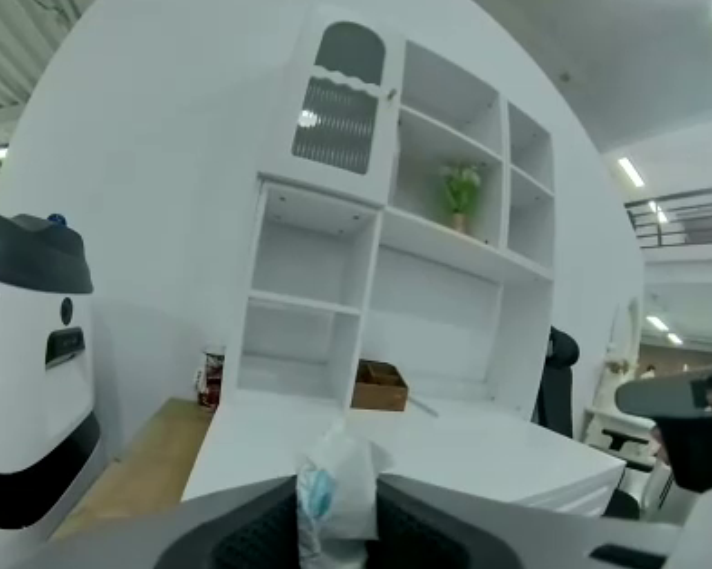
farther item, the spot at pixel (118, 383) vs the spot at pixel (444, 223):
spot at pixel (444, 223)
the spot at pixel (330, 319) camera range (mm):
832
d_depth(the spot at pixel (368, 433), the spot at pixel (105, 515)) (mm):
314
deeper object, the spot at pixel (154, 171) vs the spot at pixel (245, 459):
spot at pixel (154, 171)
